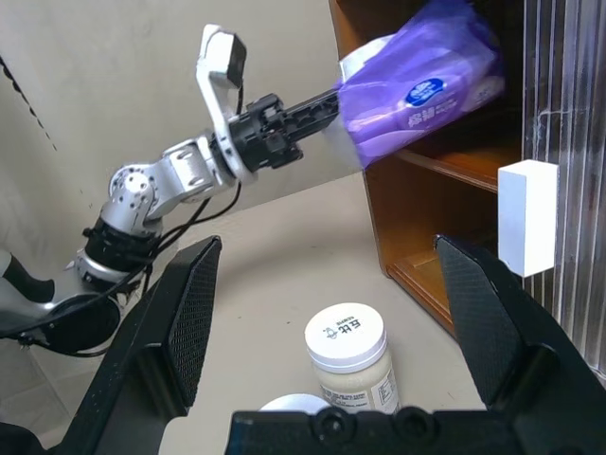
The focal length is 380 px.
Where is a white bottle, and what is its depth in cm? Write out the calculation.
Pixel: (346, 336)
Endpoints: (314, 368), (389, 353)
Size in pixels = √((389 − 314)² + (368 − 353)²) = 76 px
Actual size ≈ 4.7 cm
Depth = focal length × actual size ÷ size in pixels = 380 × 4.7 ÷ 76 = 23.5 cm
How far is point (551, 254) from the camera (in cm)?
17.6
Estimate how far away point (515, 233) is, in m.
0.176
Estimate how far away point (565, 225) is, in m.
0.167
